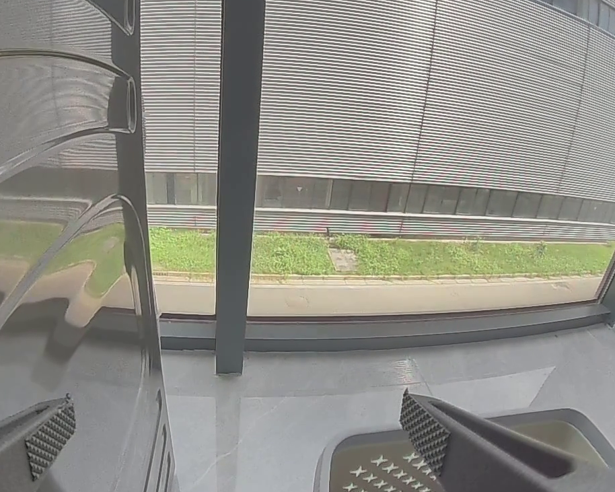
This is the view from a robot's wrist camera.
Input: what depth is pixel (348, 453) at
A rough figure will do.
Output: 0.35 metres.
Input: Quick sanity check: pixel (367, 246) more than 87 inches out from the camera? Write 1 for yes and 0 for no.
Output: 0
